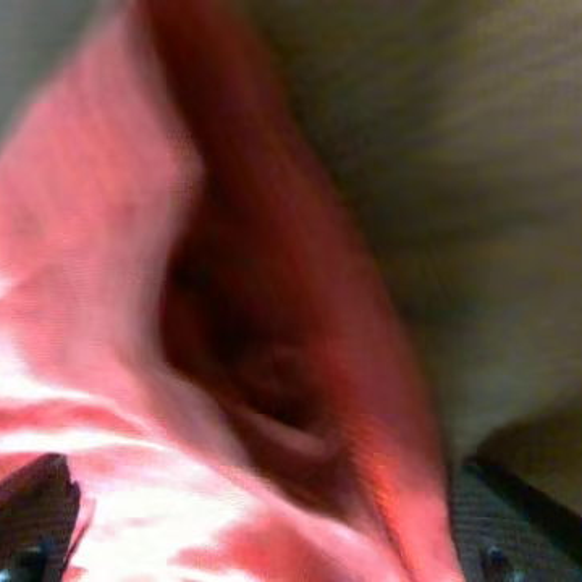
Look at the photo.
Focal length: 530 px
Operator: From fingertips to the fabric located at (185, 320), what's the distance?
1. 1.9 centimetres 2. 3.8 centimetres 3. 7.7 centimetres
Robot: 2. 3.8 centimetres
